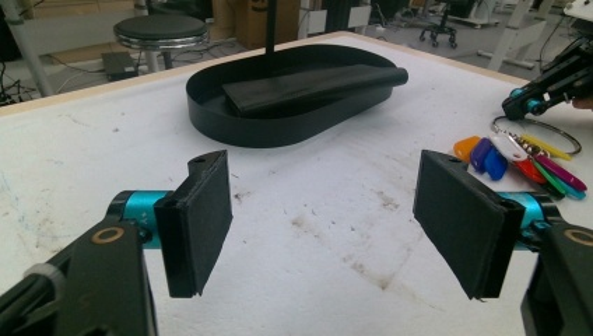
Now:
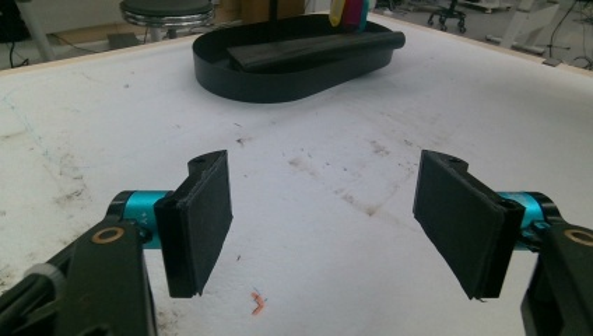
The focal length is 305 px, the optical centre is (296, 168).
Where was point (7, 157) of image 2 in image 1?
out of view
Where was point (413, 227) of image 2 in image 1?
[429, 303]
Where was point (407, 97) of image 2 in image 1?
[412, 136]
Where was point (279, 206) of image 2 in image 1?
[282, 280]
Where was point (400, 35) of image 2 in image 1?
[403, 72]
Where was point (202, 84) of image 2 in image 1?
[196, 127]
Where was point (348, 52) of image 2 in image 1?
[350, 91]
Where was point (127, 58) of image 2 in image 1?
[118, 95]
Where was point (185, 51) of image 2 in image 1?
[179, 86]
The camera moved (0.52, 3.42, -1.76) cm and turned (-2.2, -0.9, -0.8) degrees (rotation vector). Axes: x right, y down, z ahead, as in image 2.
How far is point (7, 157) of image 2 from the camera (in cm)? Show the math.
In image 1: out of view, so can't triangulate
Depth ≈ 21.6 cm
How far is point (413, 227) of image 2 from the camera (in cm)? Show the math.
In image 1: (429, 303)
Lens distortion: small
With the camera's turn undone = (429, 303) rotated by (2.2, 0.9, 0.8) degrees = (431, 292)
Disparity in y = 292 - 227 = 65 px
Pixels from centre = 292 - 168 = 124 px
Depth = (focal length * move down - pixels from centre * move ahead) / disparity = (305 * 3.42 - 124 * (-1.76)) / 65 = (1043.1 - (-218.24)) / 65 = 1261.34 / 65 = 19.4 cm
